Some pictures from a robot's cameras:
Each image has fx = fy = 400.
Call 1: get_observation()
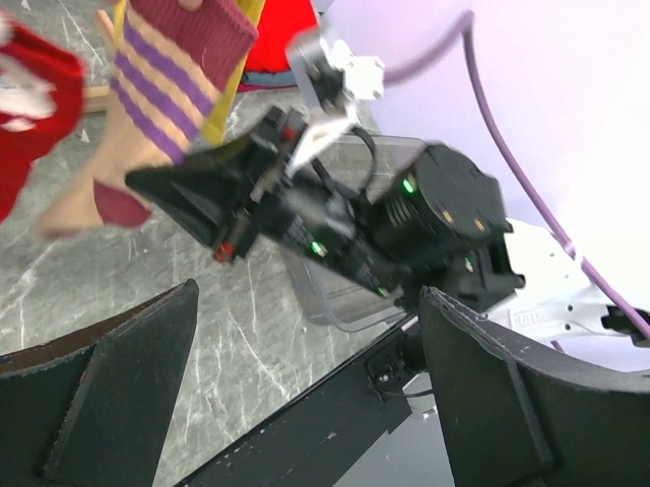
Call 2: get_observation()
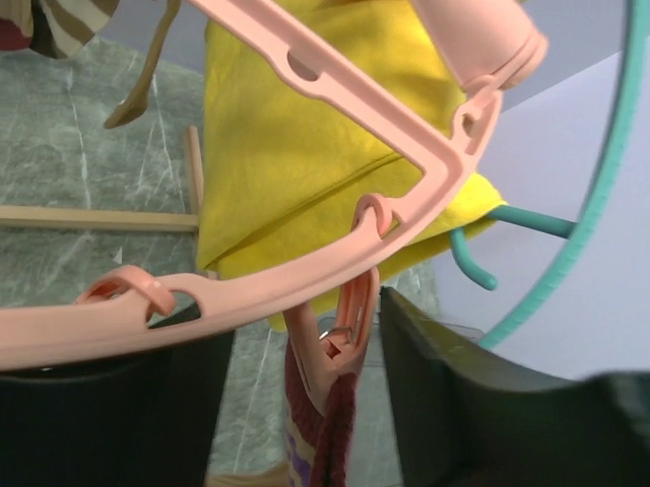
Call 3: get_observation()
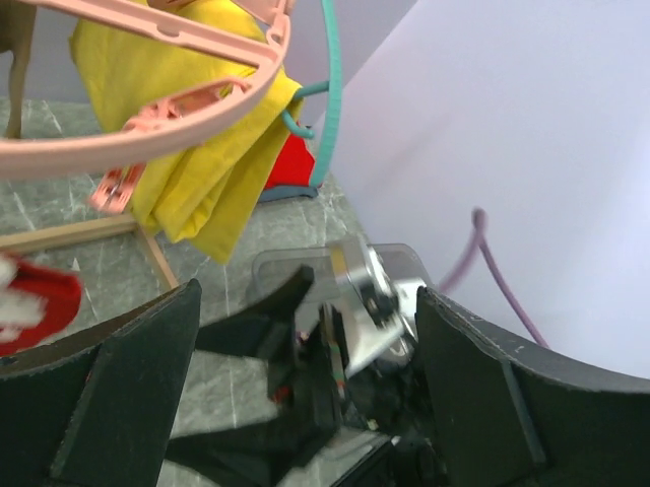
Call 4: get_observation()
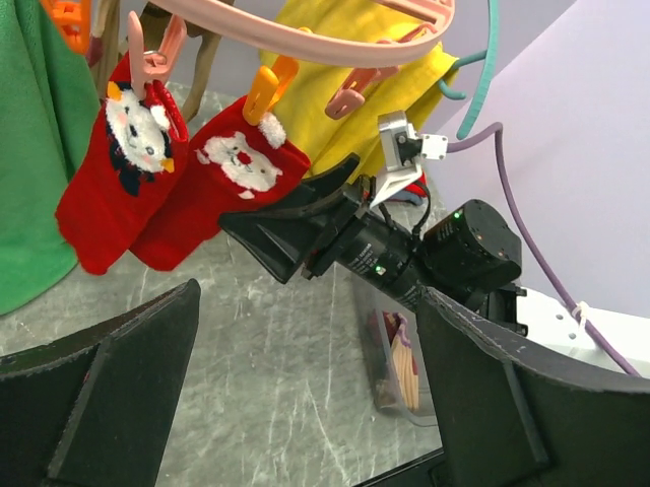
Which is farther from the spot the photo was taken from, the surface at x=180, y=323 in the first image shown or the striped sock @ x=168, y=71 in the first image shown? striped sock @ x=168, y=71 in the first image shown
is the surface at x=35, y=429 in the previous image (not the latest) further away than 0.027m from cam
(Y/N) Y
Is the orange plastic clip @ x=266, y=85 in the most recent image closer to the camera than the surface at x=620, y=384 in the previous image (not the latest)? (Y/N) N
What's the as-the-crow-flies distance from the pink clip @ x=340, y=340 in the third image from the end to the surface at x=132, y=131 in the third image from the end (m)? 0.472
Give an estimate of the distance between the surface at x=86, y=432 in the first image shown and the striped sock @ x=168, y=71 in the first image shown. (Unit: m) 0.214
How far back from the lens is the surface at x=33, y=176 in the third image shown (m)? 0.140
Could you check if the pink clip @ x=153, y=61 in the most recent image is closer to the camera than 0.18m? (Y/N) N
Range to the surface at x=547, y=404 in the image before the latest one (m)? 0.062
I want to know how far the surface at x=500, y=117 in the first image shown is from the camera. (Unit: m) 0.750
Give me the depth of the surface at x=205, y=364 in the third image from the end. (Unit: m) 0.109
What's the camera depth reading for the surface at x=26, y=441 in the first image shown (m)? 0.065
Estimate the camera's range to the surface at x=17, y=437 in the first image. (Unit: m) 0.063
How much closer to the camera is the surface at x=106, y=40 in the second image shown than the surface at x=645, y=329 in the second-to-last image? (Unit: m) 0.127
